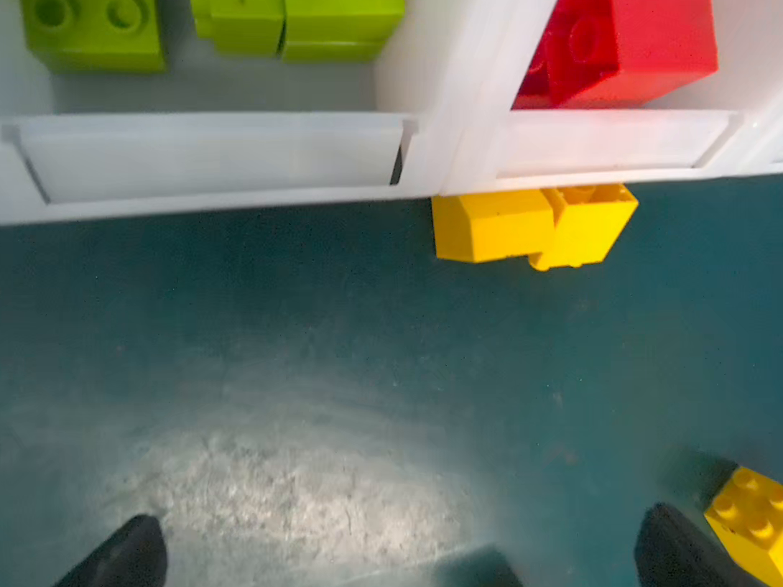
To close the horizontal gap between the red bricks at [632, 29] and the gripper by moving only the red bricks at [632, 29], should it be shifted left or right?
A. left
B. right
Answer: A.
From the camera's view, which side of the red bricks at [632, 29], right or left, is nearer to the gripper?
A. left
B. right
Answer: A.
